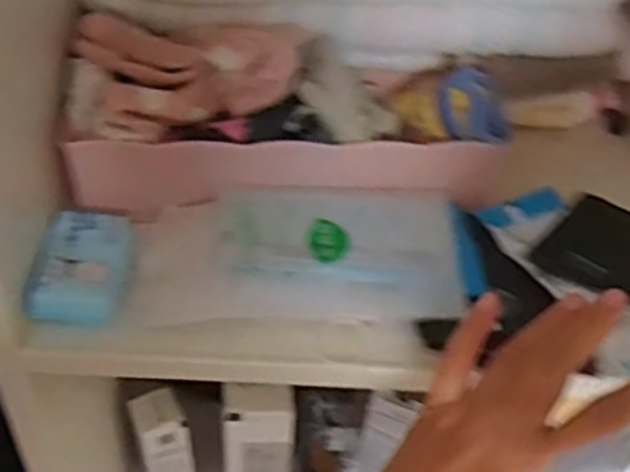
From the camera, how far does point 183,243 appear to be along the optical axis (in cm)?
45.3

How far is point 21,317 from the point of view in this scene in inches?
16.35

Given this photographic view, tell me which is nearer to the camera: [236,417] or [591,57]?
[591,57]

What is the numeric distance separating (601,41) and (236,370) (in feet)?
1.04

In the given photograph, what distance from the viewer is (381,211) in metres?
0.46

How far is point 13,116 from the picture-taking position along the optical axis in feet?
1.39

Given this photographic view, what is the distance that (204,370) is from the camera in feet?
1.42

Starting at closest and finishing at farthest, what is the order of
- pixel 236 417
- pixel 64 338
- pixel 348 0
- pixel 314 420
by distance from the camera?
pixel 64 338 → pixel 348 0 → pixel 236 417 → pixel 314 420

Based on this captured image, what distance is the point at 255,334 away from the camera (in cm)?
43.2

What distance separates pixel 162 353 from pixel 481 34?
0.927ft

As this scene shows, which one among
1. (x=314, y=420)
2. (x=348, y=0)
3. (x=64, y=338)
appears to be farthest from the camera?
(x=314, y=420)

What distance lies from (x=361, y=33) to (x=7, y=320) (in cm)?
28.0

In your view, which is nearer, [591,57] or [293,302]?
[293,302]

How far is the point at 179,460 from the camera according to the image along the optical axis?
2.272ft

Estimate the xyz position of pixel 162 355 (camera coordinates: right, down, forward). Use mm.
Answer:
(-85, 66, 432)

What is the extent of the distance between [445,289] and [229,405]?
235 millimetres

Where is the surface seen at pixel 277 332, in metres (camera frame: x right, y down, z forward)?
(-0.021, 0.053, 0.432)

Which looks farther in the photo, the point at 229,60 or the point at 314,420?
the point at 314,420

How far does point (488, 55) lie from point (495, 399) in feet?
0.82

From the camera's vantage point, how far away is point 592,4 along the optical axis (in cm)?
49.6

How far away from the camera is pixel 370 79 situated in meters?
0.52

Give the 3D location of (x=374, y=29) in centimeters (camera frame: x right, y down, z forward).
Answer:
(3.9, -13.4, 50.9)

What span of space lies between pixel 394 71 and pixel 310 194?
0.11m
